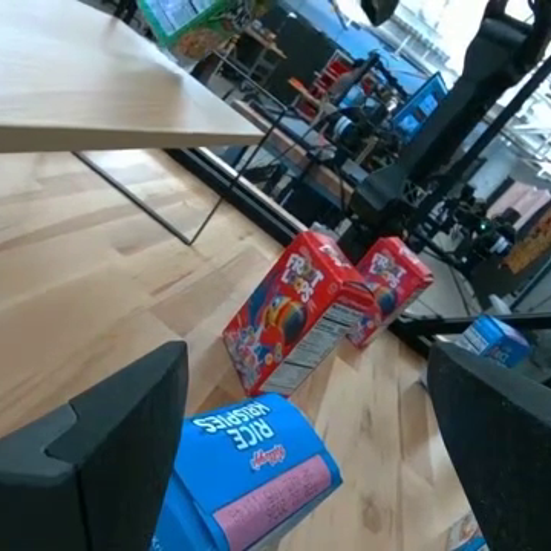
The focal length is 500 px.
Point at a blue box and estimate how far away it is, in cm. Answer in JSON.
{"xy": [492, 339], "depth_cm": 60.0}
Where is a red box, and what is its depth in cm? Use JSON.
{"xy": [308, 300], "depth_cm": 37.5}
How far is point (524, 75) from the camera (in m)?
0.614
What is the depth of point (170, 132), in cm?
29.5
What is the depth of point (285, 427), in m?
0.165
